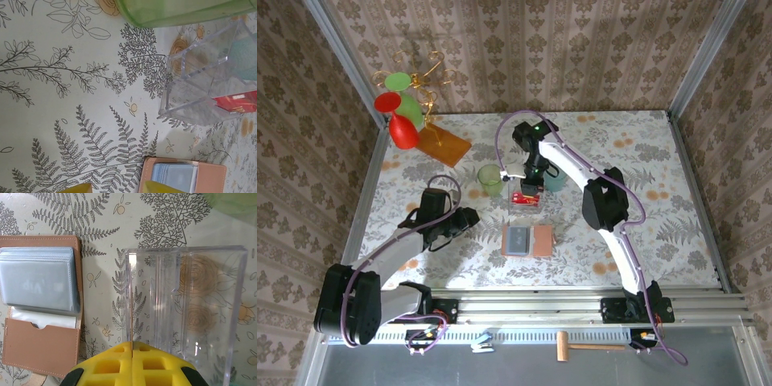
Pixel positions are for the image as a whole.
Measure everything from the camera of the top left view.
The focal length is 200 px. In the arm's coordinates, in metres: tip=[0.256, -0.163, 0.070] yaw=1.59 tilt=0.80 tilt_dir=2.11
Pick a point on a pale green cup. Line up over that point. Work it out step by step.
Pale green cup: at (187, 10)
Spot straight below the gripper: (63, 164)
Error right in the image ≈ 0.058 m
Error up in the image ≈ 0.100 m
Image right, in the arm's axes = (cos(yaw), sin(yaw)) = (cos(1.59), sin(1.59)) = (-0.019, 1.000)
Image up, in the arm's axes = (-sin(yaw), cos(yaw)) = (-1.000, -0.019)
Move = error right × image right + error up × image up = 0.058 × (-0.019, 1.000) + 0.100 × (-1.000, -0.019) = (-0.101, 0.056) m
Goal = tip + move = (0.256, -0.163) + (-0.101, 0.056) = (0.155, -0.107) m
Length of the move = √((-0.101)² + 0.056²) = 0.115 m
Lined up before the move (within 0.02 m)? 0.115 ≥ 0.02, so no
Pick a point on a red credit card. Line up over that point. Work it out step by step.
Red credit card: at (242, 101)
Spot straight below the gripper: (63, 164)
Error right in the image ≈ 0.149 m
Error up in the image ≈ 0.042 m
Image right, in the arm's axes = (cos(yaw), sin(yaw)) = (cos(1.59), sin(1.59)) = (-0.019, 1.000)
Image up, in the arm's axes = (-sin(yaw), cos(yaw)) = (-1.000, -0.019)
Move = error right × image right + error up × image up = 0.149 × (-0.019, 1.000) + 0.042 × (-1.000, -0.019) = (-0.045, 0.148) m
Goal = tip + move = (0.256, -0.163) + (-0.045, 0.148) = (0.211, -0.015) m
Length of the move = √((-0.045)² + 0.148²) = 0.155 m
Lined up before the move (within 0.02 m)? 0.155 ≥ 0.02, so no
